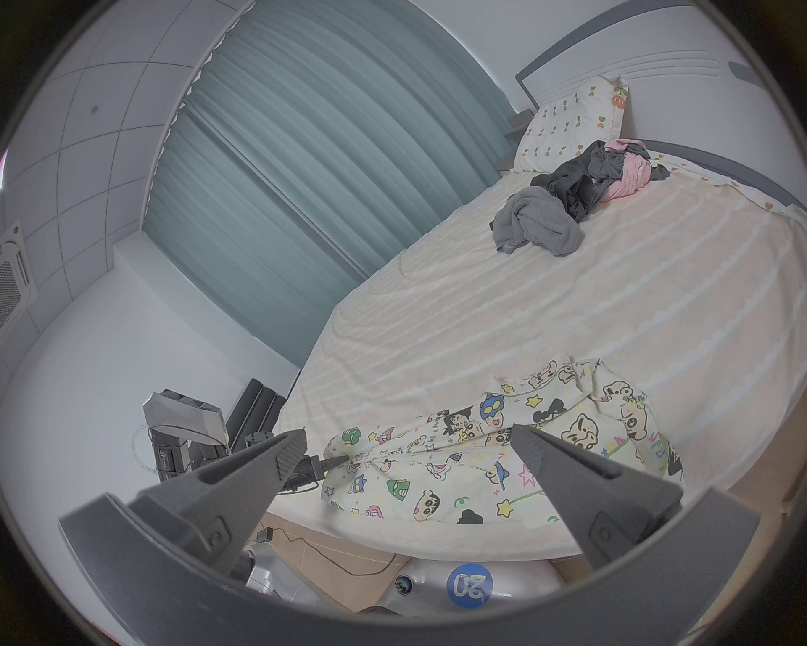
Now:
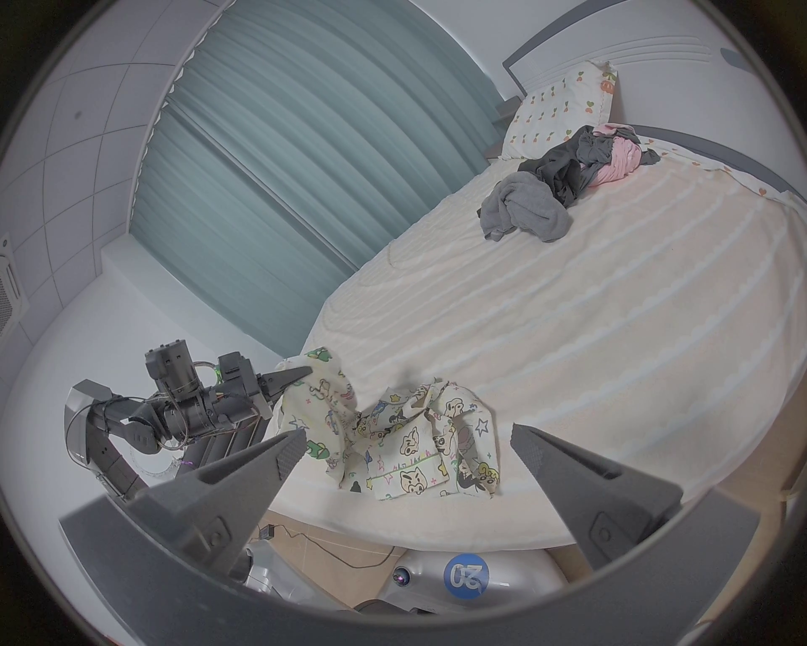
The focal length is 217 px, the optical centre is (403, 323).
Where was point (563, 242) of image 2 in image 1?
[574, 257]
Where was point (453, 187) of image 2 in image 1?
[464, 198]
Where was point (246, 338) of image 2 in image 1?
[254, 341]
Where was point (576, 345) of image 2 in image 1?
[587, 359]
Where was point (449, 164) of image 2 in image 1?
[461, 175]
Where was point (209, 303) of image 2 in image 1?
[219, 304]
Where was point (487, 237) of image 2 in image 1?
[499, 250]
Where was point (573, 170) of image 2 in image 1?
[586, 186]
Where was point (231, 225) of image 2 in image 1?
[244, 228]
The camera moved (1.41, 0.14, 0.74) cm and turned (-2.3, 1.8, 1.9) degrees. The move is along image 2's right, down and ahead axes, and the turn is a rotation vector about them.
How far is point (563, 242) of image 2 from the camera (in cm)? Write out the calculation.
In image 1: (574, 257)
Lens distortion: too large to triangulate
Depth ~ 37.8 cm
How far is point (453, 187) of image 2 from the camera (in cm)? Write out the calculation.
In image 1: (464, 198)
Lens distortion: too large to triangulate
Depth ~ 139.6 cm
